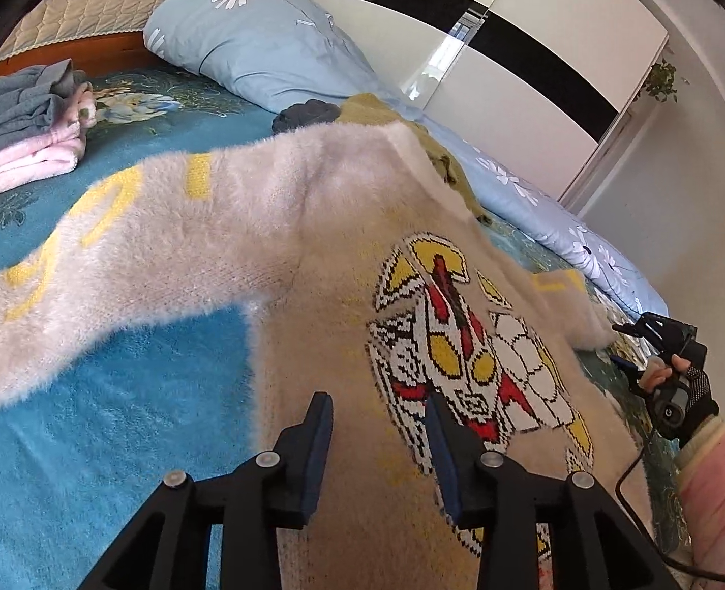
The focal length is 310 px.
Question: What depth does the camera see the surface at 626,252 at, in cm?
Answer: 222.3

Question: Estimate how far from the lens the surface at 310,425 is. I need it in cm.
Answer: 9.2

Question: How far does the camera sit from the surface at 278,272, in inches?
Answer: 6.4

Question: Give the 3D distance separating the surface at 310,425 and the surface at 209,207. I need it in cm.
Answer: 13.5

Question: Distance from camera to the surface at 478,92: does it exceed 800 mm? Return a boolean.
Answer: True

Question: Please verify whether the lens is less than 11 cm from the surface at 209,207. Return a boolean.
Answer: False

